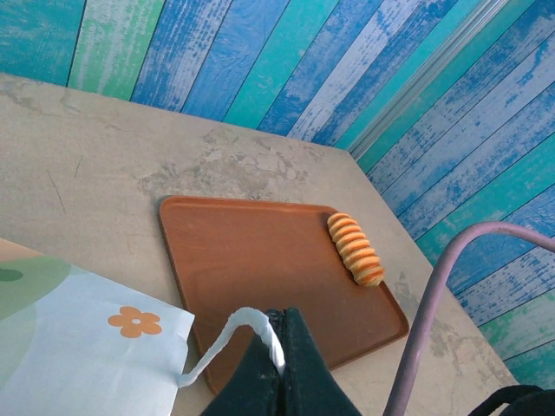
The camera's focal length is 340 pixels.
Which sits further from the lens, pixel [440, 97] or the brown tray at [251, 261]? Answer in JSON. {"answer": "pixel [440, 97]"}
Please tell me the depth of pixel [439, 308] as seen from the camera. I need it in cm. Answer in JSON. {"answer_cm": 68.2}
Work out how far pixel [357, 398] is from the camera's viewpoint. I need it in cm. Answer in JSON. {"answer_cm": 41.8}
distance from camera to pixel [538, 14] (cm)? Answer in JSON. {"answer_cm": 70.7}
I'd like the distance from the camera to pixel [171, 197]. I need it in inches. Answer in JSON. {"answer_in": 17.7}
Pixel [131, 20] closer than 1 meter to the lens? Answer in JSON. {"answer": true}
